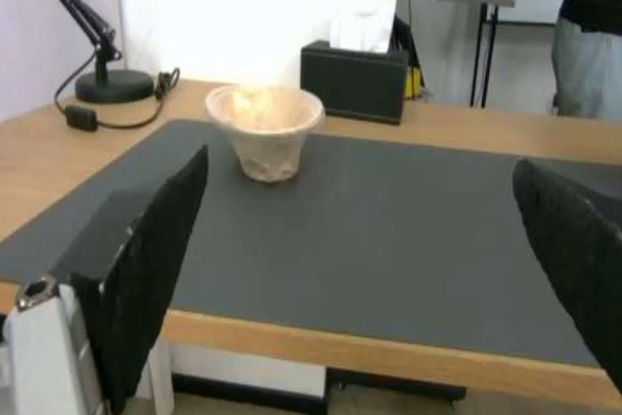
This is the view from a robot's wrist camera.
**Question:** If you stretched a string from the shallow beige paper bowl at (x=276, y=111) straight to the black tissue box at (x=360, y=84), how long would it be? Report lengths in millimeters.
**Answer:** 208mm

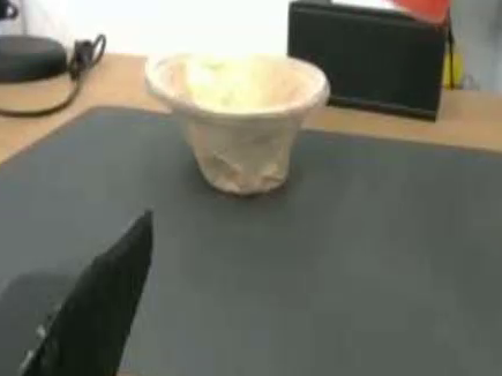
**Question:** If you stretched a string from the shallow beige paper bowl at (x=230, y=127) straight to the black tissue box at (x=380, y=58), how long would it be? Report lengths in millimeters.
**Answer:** 333mm

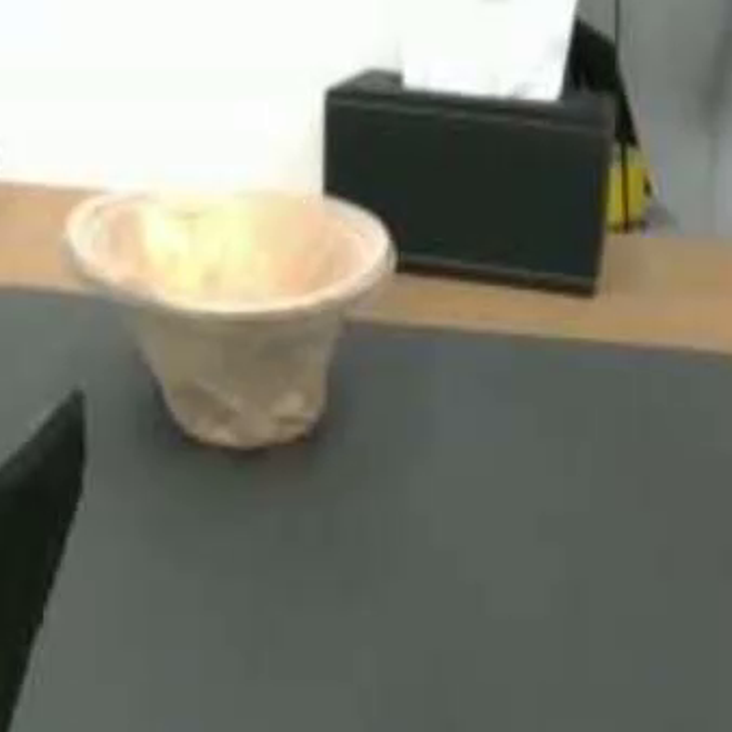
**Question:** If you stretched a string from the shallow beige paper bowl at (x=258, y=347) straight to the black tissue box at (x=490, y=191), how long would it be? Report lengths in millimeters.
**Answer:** 322mm

